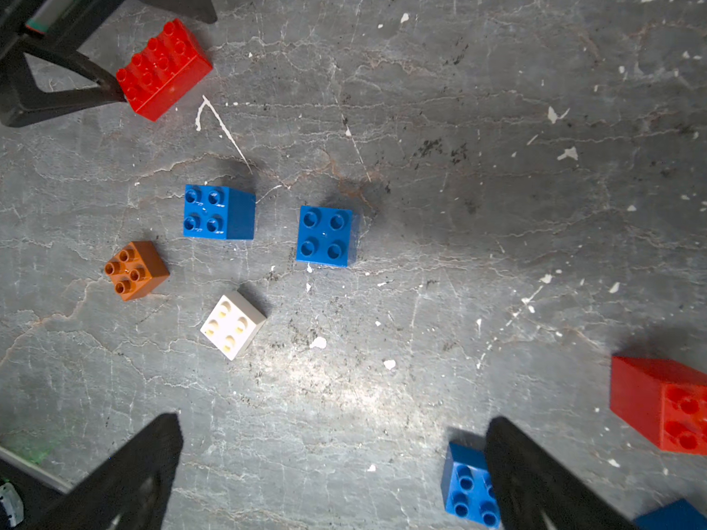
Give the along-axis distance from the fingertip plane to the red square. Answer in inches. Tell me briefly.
1.6 inches forward.
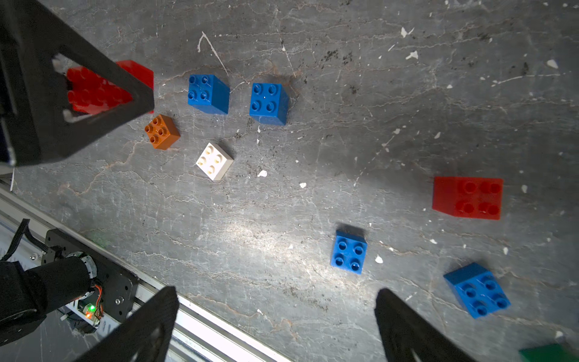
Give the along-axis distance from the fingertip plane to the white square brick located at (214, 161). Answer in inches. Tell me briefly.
6.5 inches forward.
